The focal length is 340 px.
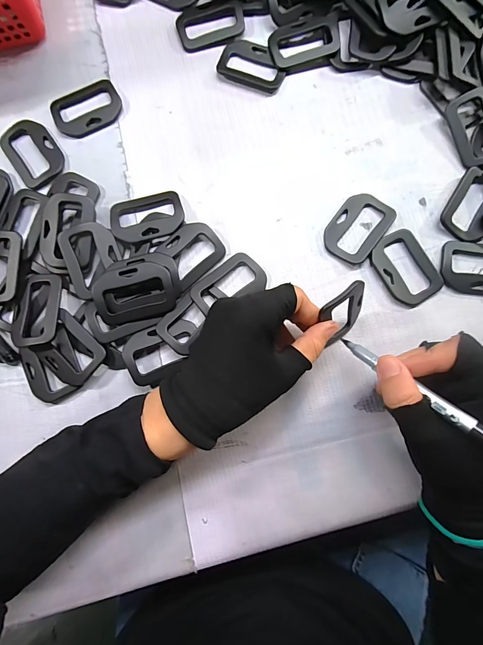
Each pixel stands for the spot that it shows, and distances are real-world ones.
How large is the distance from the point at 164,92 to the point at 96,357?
24.6 centimetres

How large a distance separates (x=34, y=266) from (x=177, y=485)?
214mm

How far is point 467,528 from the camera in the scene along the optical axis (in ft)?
0.699

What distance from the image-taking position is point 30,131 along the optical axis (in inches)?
11.85

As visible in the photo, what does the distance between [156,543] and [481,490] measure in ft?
0.745

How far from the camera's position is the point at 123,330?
10.62 inches

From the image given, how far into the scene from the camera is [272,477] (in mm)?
260

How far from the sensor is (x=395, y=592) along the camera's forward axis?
0.381m

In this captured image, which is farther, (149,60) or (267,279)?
(149,60)

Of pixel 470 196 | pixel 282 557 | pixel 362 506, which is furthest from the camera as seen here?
pixel 282 557

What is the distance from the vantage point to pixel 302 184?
294 millimetres

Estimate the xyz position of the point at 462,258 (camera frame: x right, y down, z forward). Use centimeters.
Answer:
(18.2, -5.3, 27.8)

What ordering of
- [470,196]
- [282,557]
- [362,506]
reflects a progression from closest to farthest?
1. [362,506]
2. [470,196]
3. [282,557]

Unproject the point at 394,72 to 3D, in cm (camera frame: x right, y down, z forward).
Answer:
(13.6, -22.3, 30.2)

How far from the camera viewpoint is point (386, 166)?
0.966 feet

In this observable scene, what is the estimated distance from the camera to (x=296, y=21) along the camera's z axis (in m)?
0.311

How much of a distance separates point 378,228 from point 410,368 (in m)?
0.125

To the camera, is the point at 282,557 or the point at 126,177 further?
the point at 282,557

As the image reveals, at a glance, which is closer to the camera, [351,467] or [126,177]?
[351,467]

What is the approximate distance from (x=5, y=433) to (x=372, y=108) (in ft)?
1.359

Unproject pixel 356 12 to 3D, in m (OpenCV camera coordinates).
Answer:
(0.102, -0.273, 0.298)

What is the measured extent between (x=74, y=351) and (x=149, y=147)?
0.189m

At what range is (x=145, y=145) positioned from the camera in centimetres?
30.1
